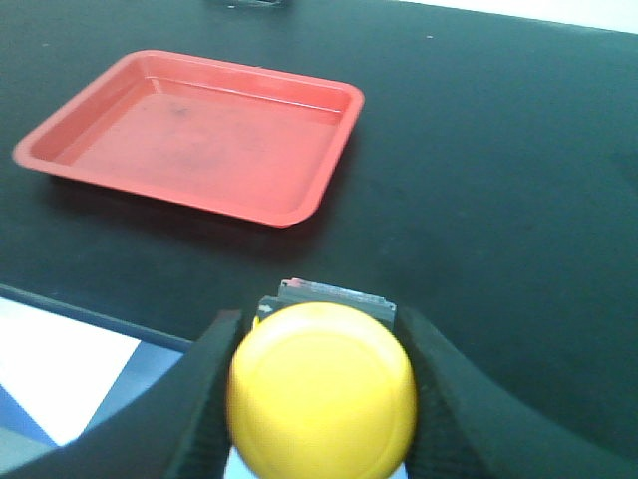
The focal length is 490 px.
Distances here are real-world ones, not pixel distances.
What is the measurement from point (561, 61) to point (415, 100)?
0.858 ft

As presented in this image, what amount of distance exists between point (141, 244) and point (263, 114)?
244 mm

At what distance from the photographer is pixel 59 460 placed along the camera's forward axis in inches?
2.45

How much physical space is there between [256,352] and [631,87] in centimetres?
78.3

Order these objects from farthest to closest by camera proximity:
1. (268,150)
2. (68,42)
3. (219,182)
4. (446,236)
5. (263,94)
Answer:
(68,42), (263,94), (268,150), (219,182), (446,236)

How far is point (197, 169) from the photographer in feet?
1.803

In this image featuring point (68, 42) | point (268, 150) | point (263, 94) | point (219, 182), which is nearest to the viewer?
point (219, 182)

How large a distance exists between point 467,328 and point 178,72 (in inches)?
19.69

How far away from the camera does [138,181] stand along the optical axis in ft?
1.749

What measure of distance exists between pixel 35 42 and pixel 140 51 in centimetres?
21.1

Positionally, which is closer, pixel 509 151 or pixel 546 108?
pixel 509 151

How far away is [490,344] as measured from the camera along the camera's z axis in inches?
16.02

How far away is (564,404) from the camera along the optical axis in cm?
37.3

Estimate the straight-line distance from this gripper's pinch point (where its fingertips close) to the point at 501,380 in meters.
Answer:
0.314

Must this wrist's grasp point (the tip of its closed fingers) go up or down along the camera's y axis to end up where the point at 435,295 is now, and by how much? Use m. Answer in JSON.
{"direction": "down", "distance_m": 0.034}

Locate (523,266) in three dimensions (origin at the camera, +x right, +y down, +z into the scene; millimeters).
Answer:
(192, 41, 464)

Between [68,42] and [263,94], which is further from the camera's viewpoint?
[68,42]

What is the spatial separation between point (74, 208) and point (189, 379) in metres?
0.481

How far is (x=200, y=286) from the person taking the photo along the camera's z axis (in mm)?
441

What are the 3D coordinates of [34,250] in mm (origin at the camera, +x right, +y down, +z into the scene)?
(-267, 26, 467)

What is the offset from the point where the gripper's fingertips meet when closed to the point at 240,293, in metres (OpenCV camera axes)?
(-0.069, 0.032, 0.316)

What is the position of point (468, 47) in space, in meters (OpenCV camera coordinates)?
(0.234, -0.275, 0.775)

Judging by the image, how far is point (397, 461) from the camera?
0.094m

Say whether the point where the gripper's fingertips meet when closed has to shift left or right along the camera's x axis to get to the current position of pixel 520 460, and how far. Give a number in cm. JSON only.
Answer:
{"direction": "right", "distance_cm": 2.5}

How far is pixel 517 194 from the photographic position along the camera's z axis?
1.758 ft

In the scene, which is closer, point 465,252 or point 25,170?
point 465,252

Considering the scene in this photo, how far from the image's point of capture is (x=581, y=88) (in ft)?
2.274
